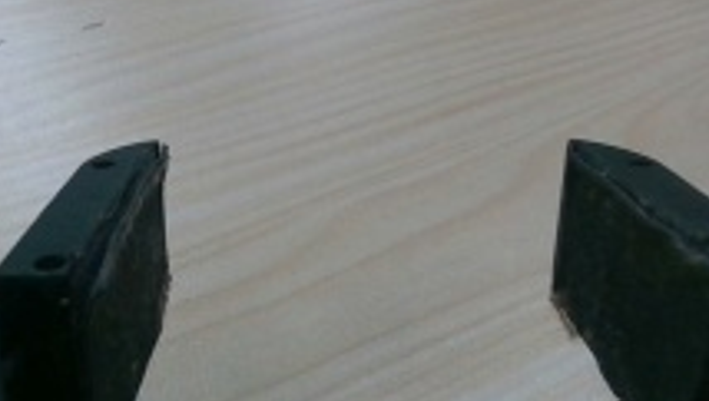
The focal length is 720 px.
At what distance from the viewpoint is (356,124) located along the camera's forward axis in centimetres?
21.3

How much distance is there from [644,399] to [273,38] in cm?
19.0

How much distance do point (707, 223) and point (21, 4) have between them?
248 mm

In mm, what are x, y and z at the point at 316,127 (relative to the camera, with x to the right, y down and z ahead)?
(-11, -22, 209)

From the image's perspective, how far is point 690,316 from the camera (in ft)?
0.25

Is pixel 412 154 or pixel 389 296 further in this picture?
pixel 412 154

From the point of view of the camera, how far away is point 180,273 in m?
0.16

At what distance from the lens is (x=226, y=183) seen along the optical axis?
187 millimetres

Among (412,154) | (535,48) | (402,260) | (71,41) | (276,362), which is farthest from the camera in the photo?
(535,48)

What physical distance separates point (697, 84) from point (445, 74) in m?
0.08

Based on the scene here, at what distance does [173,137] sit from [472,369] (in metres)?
0.10

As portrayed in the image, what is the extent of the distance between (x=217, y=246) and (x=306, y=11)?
124mm

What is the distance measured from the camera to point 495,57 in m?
0.25

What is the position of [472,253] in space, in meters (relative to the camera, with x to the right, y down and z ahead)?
(0.028, 0.012, 0.177)

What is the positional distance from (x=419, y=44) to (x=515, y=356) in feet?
0.42

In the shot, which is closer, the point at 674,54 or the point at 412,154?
the point at 412,154

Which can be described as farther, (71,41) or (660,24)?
(660,24)

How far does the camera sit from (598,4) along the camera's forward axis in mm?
284

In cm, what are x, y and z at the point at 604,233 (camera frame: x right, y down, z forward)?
(3.0, 0.4, 8.9)

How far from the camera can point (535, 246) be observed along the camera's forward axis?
180mm

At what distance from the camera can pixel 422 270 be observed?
0.562 ft

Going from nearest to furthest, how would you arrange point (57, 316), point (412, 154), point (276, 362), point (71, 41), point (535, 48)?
point (57, 316), point (276, 362), point (412, 154), point (71, 41), point (535, 48)

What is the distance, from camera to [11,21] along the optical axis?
0.24 m
